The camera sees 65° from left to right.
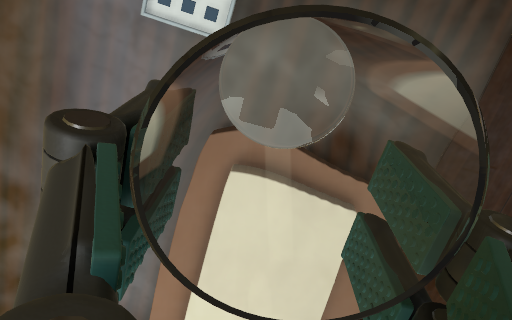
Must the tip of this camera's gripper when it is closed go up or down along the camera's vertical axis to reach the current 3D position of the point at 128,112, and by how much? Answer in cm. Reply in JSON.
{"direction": "up", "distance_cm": 2.4}

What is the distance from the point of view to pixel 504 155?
1.699 metres

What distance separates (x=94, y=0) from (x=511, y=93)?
1638 millimetres

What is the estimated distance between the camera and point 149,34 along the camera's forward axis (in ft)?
1.718

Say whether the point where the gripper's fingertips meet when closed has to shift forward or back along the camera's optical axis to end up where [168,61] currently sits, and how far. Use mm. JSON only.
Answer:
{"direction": "forward", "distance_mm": 408}

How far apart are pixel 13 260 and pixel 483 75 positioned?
2.560 feet

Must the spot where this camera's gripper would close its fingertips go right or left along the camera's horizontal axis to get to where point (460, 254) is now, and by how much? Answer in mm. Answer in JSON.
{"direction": "right", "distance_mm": 41}

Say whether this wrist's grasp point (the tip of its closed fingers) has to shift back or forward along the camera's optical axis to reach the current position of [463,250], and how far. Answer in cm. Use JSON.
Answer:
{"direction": "back", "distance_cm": 3.7}

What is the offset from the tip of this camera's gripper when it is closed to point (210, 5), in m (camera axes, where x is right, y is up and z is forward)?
(-0.063, 0.206, 0.372)

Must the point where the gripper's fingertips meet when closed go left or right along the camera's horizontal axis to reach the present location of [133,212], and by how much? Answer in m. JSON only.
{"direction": "left", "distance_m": 0.039}

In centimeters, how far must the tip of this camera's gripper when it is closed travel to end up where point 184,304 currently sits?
61.7

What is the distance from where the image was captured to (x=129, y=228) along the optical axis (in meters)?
0.104

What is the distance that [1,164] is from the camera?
603mm

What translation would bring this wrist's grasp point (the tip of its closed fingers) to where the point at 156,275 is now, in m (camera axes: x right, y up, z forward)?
(-0.175, -0.184, 0.551)

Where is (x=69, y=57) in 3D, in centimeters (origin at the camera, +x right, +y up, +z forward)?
(-25.1, 13.8, 53.8)

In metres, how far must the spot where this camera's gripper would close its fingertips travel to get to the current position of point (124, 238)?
0.048

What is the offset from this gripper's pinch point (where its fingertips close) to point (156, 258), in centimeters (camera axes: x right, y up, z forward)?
(-17.1, -15.2, 53.7)

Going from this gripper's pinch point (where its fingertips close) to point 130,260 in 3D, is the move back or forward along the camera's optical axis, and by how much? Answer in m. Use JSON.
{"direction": "back", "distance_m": 0.025}

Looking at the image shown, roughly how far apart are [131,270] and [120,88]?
1.605ft

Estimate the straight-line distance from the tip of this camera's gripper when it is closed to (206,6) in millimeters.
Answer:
431
